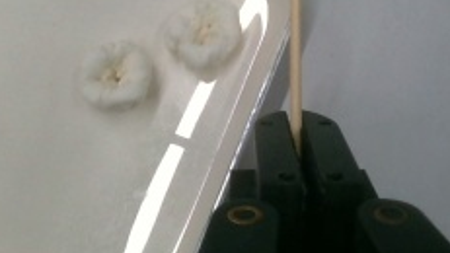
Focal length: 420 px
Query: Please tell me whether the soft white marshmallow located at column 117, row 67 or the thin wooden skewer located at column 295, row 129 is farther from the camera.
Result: The soft white marshmallow.
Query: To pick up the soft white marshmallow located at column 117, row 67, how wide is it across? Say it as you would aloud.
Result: Two centimetres.
